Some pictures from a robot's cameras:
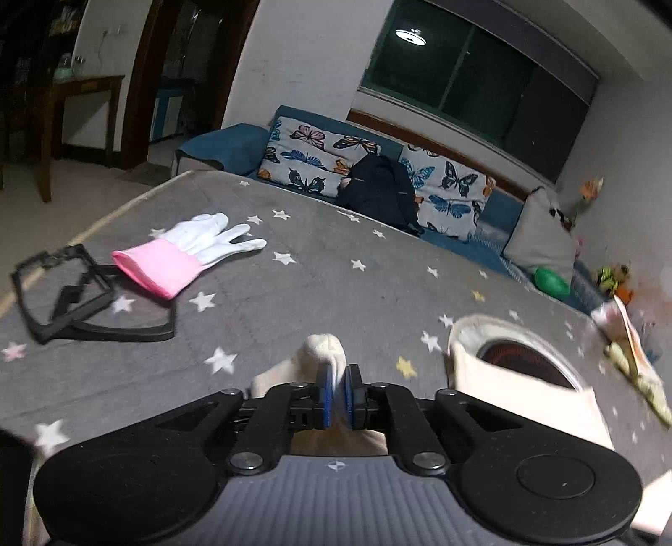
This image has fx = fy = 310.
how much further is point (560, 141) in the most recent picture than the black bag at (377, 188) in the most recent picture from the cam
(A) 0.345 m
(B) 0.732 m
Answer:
B
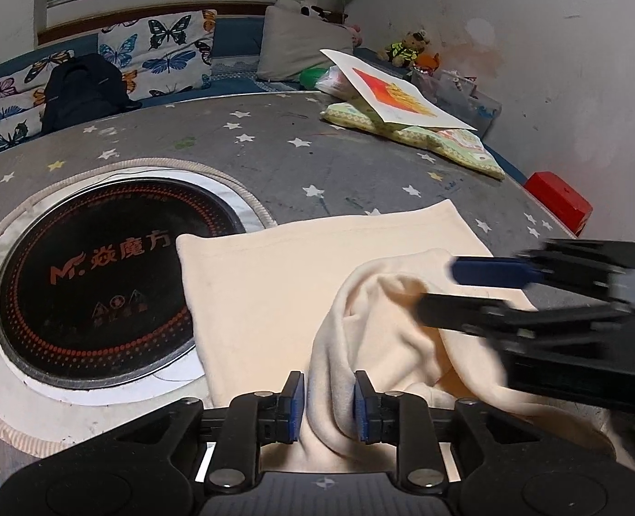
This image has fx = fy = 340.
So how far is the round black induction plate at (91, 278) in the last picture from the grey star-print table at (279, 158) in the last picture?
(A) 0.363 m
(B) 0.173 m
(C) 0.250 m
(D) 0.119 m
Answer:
C
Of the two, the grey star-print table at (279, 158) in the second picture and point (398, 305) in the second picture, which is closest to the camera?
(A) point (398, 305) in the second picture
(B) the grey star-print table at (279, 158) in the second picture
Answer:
A
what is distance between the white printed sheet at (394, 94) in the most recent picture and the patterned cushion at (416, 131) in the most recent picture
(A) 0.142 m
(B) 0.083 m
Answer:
A
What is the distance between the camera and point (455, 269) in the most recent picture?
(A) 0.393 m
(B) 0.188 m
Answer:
B
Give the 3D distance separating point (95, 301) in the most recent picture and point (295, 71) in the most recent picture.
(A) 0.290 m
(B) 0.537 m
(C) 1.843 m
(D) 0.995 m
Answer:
C
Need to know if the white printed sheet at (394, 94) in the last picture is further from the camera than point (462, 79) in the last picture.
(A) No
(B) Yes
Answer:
A
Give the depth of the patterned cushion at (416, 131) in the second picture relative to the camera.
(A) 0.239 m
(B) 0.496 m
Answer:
B
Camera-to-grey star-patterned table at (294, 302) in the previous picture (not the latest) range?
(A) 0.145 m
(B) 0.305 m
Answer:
B
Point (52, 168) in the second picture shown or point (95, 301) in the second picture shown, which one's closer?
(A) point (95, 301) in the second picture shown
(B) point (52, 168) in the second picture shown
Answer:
A
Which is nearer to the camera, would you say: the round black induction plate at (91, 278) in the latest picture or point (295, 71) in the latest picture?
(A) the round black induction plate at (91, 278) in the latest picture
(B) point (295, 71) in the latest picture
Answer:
A
